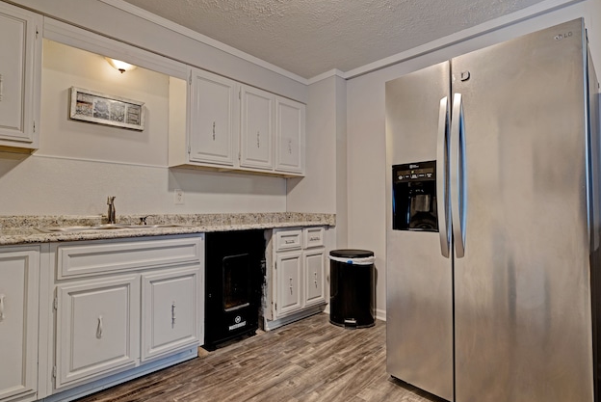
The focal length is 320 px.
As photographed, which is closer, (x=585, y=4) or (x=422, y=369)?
(x=422, y=369)

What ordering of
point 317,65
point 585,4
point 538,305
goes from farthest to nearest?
point 317,65 > point 585,4 > point 538,305

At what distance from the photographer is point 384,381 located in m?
1.99

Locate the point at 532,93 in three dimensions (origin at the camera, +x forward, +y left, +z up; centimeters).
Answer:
(144, -104, 48)

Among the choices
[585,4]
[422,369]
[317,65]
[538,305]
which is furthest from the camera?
[317,65]

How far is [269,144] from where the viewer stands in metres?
3.26

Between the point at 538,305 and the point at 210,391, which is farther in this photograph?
the point at 210,391

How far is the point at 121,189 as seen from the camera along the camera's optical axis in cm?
253

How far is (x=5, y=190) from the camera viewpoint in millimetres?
2025

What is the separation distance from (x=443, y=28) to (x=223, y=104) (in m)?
1.94

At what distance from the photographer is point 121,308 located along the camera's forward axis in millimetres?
1882

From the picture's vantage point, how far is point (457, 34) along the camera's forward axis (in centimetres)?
266

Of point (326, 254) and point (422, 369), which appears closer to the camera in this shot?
point (422, 369)

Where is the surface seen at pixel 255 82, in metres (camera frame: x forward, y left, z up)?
(3.13, 0.44, 1.15)

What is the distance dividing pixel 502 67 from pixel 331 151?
6.43 feet

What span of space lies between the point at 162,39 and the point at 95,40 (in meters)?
0.47

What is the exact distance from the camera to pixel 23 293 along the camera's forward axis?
157 cm

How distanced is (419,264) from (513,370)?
62 cm

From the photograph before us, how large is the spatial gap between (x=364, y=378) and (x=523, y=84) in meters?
1.84

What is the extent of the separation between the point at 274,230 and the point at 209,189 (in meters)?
0.81

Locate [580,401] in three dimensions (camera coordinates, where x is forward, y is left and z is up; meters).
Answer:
(1.31, -1.14, -0.82)

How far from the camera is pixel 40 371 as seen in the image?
161cm

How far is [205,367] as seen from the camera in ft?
7.01
